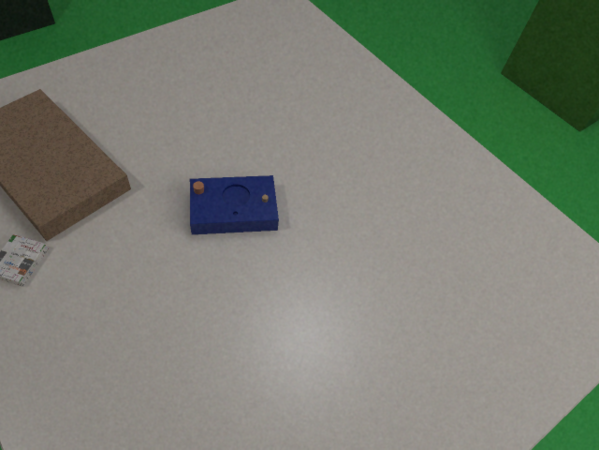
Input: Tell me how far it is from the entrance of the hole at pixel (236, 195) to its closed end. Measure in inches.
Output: 0.2 in.
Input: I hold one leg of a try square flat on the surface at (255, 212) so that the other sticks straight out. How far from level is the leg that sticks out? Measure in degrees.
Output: 90°.
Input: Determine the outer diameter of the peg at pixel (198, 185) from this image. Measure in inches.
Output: 0.6 in.
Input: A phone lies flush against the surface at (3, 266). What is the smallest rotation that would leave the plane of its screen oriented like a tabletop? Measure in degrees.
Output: 0°.
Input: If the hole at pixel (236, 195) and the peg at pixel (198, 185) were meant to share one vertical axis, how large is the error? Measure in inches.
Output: 2.1 in.
